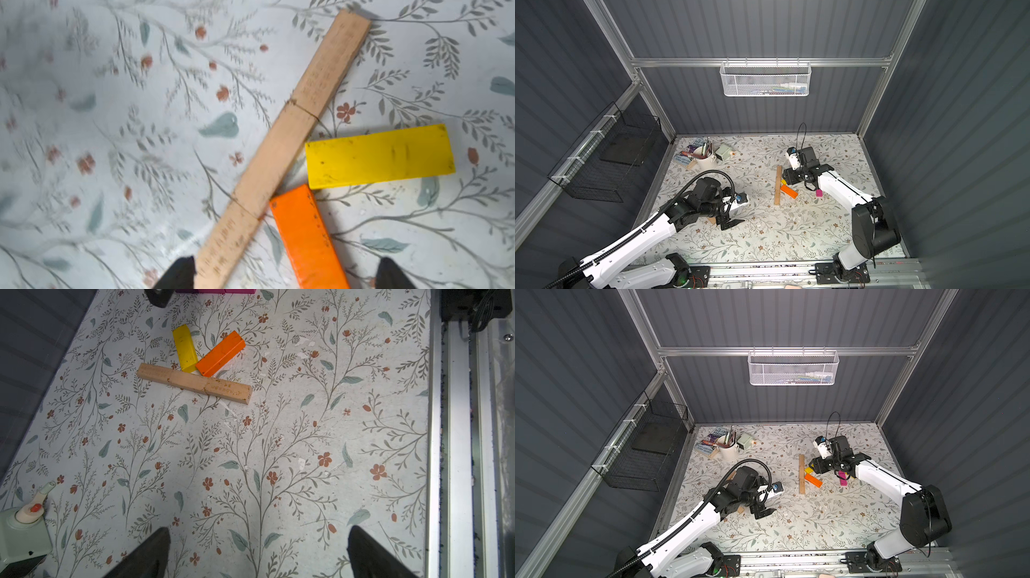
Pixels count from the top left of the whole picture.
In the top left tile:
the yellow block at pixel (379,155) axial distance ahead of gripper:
4.0 inches
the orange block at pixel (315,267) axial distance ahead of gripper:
2.7 inches
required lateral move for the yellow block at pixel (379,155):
right
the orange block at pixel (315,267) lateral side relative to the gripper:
right
